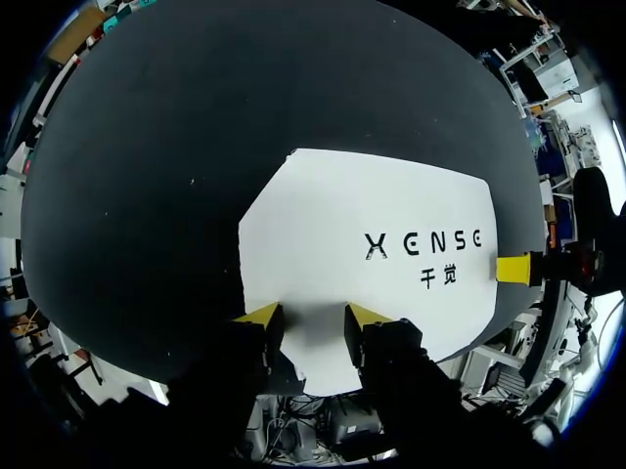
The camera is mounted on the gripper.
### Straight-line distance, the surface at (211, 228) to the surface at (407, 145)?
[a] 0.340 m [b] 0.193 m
[b] 0.193 m

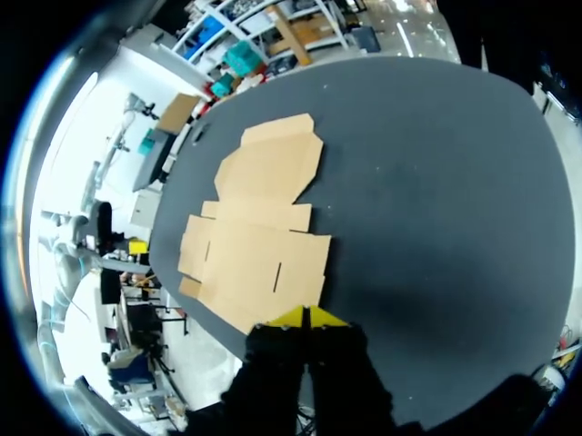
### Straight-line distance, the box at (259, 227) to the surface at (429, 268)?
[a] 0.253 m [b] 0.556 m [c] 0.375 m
[a] 0.253 m

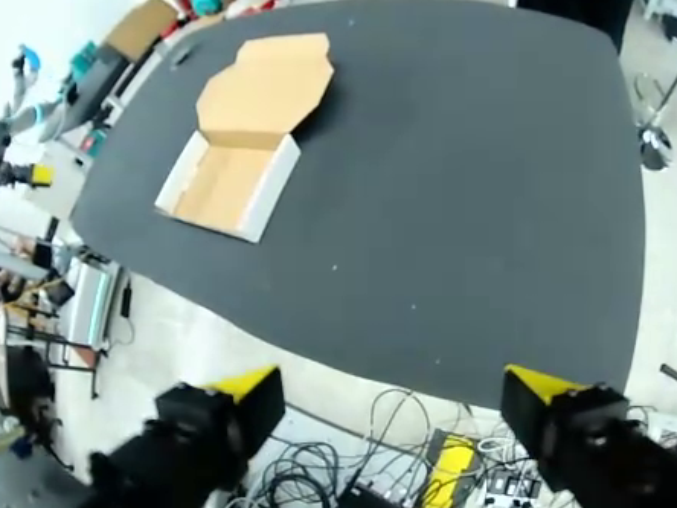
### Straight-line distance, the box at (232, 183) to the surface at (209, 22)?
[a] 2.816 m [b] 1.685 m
[a] 2.816 m

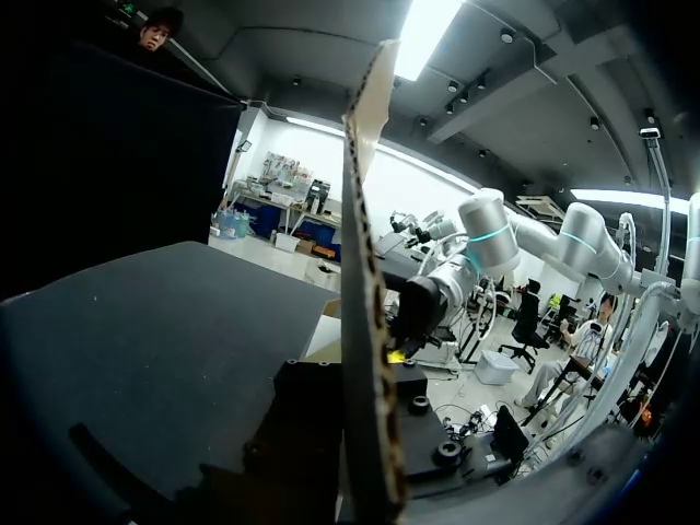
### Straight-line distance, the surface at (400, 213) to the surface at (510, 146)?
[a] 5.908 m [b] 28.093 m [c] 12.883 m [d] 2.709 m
[d] 2.709 m

